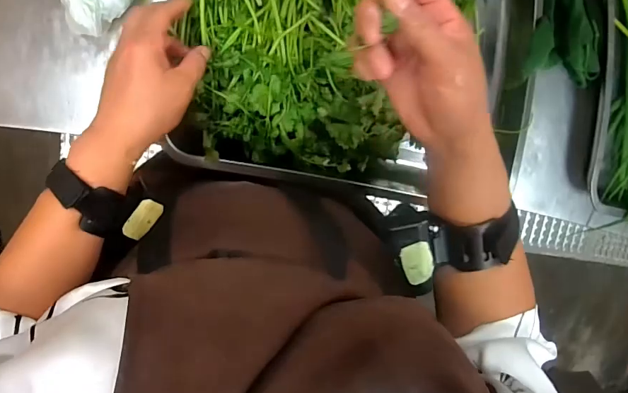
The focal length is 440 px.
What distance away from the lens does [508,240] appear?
298 mm

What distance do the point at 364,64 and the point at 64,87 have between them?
343 mm

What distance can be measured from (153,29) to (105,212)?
0.15 m

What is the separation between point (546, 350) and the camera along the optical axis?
0.31m

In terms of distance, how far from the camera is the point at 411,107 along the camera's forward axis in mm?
291

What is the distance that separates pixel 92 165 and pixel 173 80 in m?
0.09

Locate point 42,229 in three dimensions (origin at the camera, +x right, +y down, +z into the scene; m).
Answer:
(-0.192, 0.024, 0.267)

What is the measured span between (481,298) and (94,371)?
0.965ft

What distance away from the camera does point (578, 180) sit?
20.94 inches

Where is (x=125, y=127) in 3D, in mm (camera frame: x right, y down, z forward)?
(-132, -50, 286)

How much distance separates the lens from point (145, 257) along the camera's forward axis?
316 mm

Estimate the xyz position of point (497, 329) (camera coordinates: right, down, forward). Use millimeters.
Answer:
(152, 99, 313)

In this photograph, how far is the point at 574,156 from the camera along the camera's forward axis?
0.52 m

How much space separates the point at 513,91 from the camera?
0.45 meters

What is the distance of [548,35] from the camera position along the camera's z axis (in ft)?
1.37

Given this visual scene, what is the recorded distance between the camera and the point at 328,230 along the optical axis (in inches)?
14.29
